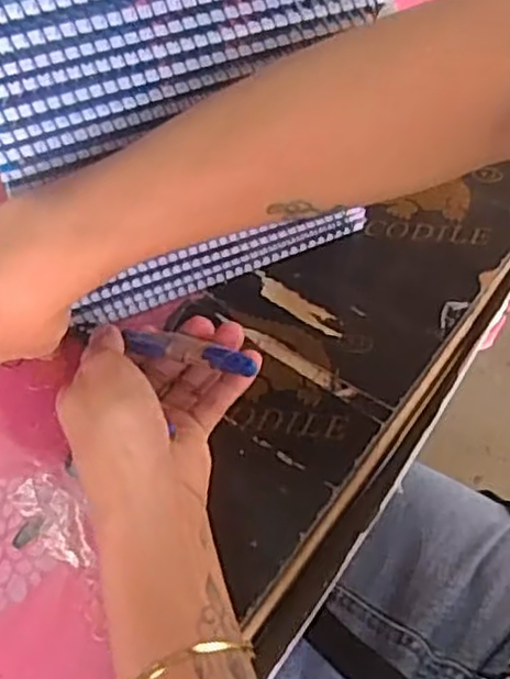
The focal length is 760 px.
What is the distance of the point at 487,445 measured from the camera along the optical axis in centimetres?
136.2

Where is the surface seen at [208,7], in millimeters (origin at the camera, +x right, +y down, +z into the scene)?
(-19, -139, 306)

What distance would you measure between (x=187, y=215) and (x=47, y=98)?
0.272ft

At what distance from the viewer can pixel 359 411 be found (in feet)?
1.433

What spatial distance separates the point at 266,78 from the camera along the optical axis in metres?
0.296

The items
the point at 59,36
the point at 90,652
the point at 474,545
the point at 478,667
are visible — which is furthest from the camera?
the point at 474,545

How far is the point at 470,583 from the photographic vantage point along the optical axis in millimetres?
523

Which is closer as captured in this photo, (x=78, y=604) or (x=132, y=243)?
(x=132, y=243)

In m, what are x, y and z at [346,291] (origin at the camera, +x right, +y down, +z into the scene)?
(0.057, -0.030, 0.471)

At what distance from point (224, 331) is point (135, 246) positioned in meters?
0.117

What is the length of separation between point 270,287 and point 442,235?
0.119 m

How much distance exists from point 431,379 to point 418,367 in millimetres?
10

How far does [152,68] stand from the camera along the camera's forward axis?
326 mm

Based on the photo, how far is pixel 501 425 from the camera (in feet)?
4.526

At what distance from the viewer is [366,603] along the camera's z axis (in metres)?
0.534

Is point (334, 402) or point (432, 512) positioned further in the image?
point (432, 512)

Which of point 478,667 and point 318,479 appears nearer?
point 318,479

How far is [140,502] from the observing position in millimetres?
328

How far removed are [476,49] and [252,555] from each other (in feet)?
0.857

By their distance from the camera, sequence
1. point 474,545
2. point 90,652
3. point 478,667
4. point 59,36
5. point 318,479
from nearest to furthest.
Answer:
point 59,36
point 90,652
point 318,479
point 478,667
point 474,545

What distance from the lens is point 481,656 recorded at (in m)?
0.488

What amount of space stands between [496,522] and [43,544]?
0.327 m

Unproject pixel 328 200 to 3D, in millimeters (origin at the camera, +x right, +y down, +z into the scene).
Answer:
(30, -57, 309)
